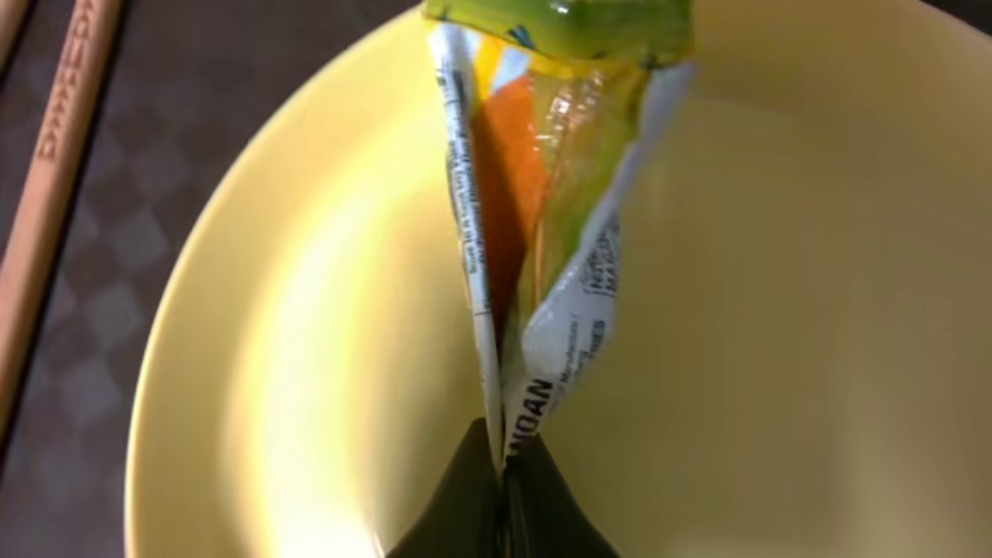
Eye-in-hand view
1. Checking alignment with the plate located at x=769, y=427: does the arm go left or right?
right
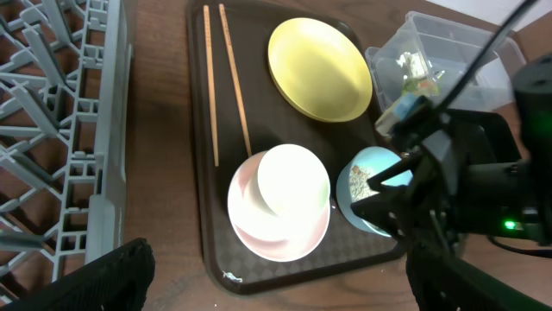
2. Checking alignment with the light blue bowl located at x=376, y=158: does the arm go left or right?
right
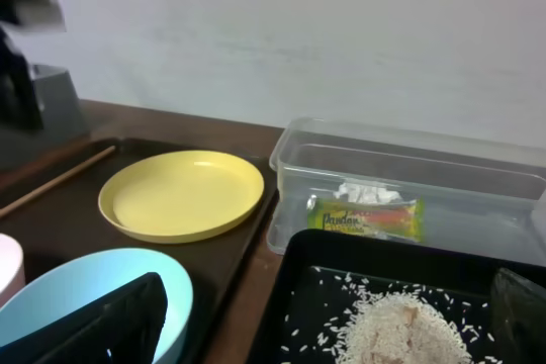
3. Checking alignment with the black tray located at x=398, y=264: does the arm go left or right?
right
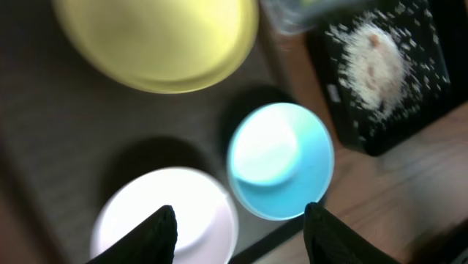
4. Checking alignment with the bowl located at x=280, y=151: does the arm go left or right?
right
